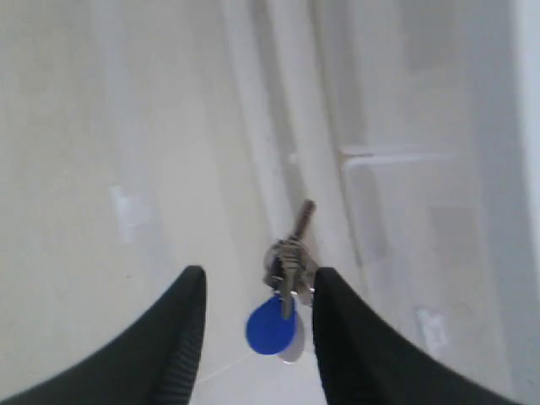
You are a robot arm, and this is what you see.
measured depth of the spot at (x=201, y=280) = 10.6 centimeters
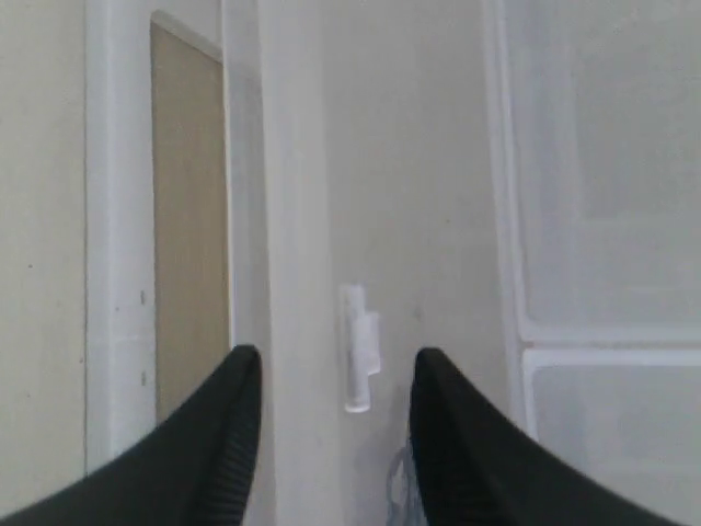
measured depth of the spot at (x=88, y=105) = 20.3 centimeters
